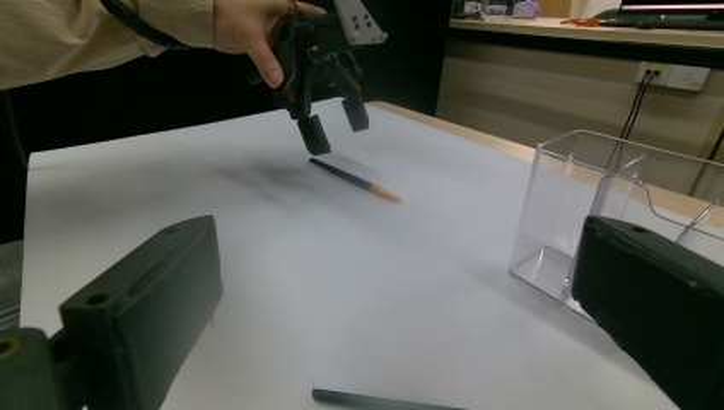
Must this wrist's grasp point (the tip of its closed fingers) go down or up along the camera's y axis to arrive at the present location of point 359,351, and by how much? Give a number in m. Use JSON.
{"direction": "down", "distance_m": 0.081}

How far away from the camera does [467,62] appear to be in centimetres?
174.0

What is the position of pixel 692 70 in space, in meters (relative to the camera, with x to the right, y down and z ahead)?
(1.013, -0.407, 1.129)

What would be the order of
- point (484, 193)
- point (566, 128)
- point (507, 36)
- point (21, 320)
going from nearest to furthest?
point (21, 320) < point (484, 193) < point (507, 36) < point (566, 128)

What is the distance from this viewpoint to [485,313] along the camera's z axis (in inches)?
9.64

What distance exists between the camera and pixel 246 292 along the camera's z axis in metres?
0.26

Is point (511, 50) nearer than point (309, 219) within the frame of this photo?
No

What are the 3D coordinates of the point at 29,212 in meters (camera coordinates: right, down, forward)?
(-0.323, 0.009, 0.359)

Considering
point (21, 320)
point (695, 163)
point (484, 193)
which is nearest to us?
point (695, 163)

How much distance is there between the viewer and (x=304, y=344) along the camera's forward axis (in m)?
0.22

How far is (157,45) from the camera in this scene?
1.147 ft

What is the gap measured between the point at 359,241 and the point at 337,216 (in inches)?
1.85

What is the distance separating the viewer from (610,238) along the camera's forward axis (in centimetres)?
7.8

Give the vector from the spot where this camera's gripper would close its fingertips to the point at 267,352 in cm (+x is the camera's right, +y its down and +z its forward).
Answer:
(-6.5, 8.2, 10.6)

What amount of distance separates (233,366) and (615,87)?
60.89 inches

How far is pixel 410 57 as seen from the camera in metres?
1.33

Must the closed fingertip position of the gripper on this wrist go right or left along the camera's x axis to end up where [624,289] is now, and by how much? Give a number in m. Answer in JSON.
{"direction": "right", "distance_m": 0.045}

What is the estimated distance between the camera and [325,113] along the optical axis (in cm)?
64.0

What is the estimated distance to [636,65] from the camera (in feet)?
4.05

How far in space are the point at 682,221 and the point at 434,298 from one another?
15.8 cm

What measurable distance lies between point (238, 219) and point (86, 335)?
0.30 meters

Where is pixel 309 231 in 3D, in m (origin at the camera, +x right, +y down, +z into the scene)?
(-0.046, 0.025, 0.330)

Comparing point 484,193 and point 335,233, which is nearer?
point 335,233

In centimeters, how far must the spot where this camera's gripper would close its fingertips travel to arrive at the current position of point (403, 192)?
28.4

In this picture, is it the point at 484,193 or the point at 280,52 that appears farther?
the point at 484,193

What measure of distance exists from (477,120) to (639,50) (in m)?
0.89

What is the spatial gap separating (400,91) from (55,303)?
1.25 meters
